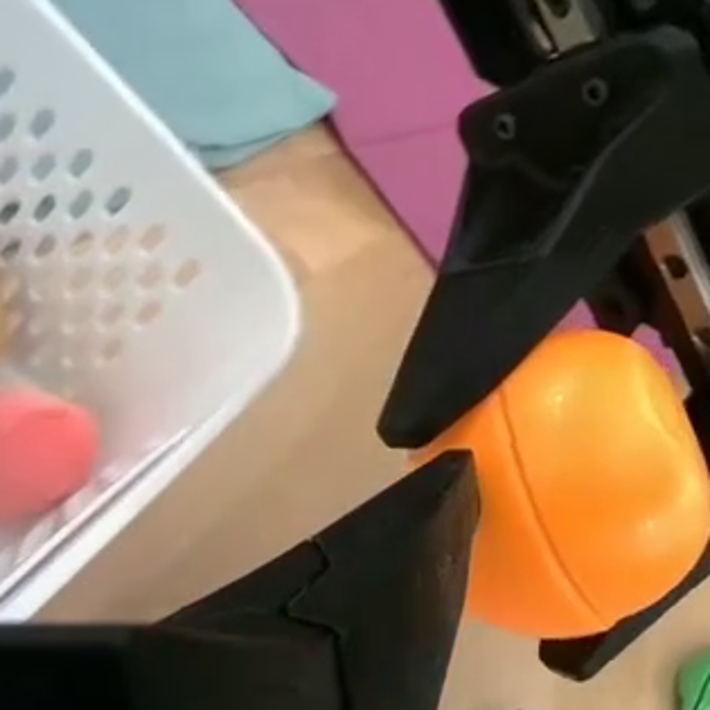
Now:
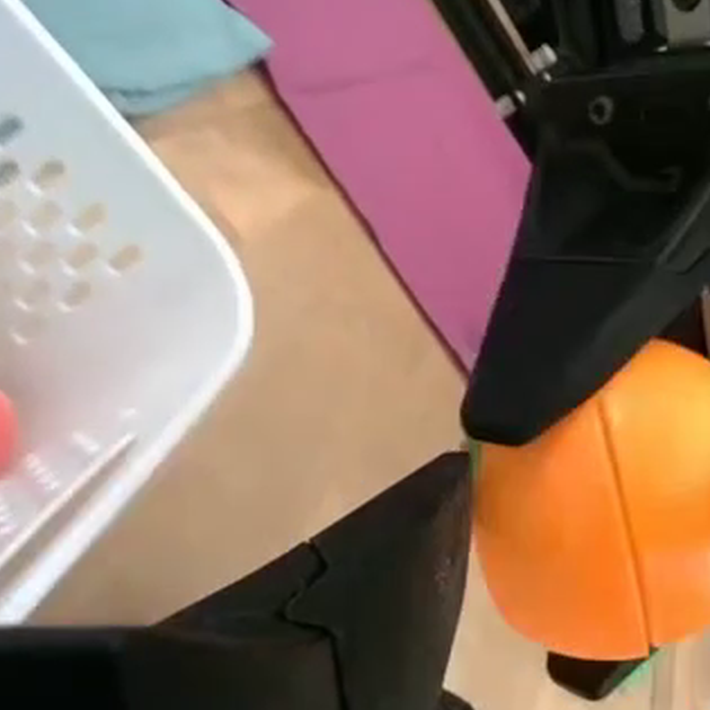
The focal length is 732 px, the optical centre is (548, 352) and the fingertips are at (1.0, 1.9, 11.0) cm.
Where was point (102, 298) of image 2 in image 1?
[169, 314]
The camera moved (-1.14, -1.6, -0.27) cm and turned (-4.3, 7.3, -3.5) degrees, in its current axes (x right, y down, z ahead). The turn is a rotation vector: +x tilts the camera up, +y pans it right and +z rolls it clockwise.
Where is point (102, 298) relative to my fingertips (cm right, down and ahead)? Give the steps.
In image 1: (169, 314)
Lens distortion: small
Without the rotation = (169, 314) rotated by (4.3, -7.3, 3.5) degrees = (43, 225)
Parallax in y = 225 - 298 = -73 px
Pixels from centre = 225 - 352 = -127 px
Depth = (focal length * move down - pixels from centre * move ahead) / parallax = (732 * (-1.6) - (-127) * (-0.27)) / (-73) = (-1171.2 - 34.29) / (-73) = -1205.49 / (-73) = 16.5 cm
Right of the camera = (x - centre x) * depth / focal length = (102 - 548) * 16.5 / 732 = -10.1 cm
Down from the camera = (y - centre y) * depth / focal length = (298 - 352) * 16.5 / 732 = -1.2 cm
Offset = (right, down, depth) - fingertips = (-10.1, -1.2, 16.5) - (1.0, 1.9, 11.0) = (-11.1, -3.1, 5.5) cm
If I closed now, would that point be between the fingertips? no
